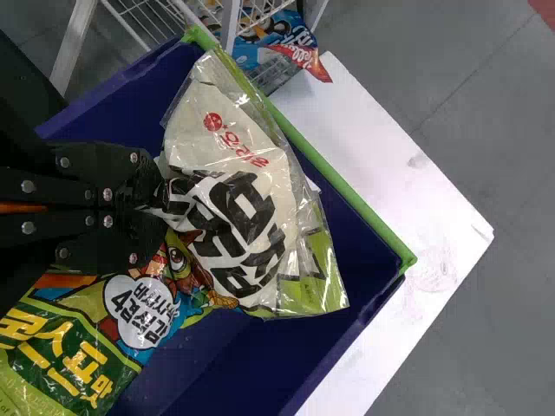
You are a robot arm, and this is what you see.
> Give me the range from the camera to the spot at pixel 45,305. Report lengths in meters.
0.406 m
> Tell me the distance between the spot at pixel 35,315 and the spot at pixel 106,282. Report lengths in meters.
0.082 m
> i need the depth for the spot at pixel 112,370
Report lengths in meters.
0.400 m
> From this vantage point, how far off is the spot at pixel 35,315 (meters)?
0.396 m
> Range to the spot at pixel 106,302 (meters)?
0.424 m
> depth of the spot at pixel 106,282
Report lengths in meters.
0.424 m
